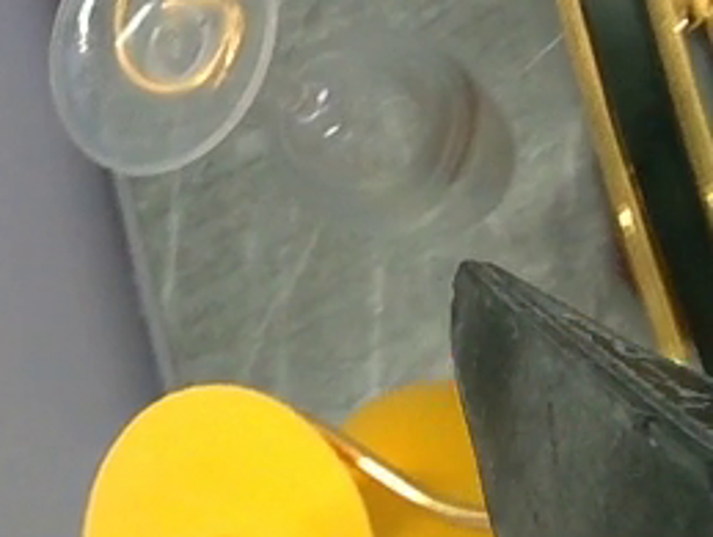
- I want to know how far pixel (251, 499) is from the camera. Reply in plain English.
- In camera coordinates, pixel (251, 499) has a depth of 23.3 cm.
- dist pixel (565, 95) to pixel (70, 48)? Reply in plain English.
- Between pixel (565, 95) and pixel (70, 48), the distance is 28.2 cm.
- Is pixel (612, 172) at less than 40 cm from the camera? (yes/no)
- Yes
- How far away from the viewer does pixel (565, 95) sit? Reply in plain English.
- Measured from the camera, pixel (565, 95) is 49.6 cm away.
